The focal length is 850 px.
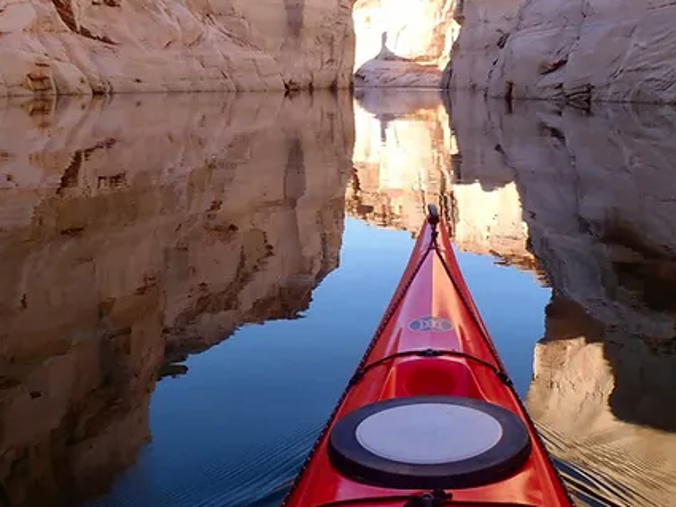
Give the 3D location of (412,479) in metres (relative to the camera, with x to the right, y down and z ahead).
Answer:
(0.16, 0.49, 1.87)

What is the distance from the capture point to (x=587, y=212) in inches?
300

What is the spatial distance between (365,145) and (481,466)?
13986 millimetres

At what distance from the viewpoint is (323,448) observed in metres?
2.16

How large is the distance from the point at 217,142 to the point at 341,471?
11228mm

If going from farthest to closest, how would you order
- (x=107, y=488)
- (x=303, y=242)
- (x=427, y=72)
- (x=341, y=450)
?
1. (x=427, y=72)
2. (x=303, y=242)
3. (x=107, y=488)
4. (x=341, y=450)

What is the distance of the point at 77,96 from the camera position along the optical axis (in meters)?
21.8

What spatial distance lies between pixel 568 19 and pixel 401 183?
18.3 metres

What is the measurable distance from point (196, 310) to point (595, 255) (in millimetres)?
2991

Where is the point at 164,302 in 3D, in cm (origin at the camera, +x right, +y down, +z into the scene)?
(-101, 29, 509)

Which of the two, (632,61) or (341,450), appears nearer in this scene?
(341,450)

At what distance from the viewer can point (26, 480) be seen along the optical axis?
2.91m

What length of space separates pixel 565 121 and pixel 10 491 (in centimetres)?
1679

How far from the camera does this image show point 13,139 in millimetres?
11450

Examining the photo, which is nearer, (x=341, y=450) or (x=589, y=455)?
(x=341, y=450)

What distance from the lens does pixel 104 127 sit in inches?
543

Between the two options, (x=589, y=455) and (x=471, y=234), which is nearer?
(x=589, y=455)

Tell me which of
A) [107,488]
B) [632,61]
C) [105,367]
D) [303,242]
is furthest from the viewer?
[632,61]

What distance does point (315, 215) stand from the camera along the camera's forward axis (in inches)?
314

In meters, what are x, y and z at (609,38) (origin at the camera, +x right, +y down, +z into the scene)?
(7.64, -6.04, 23.32)

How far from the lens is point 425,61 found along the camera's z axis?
62.7 m

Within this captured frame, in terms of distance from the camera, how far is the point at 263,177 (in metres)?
9.76

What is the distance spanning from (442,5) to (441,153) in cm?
5203
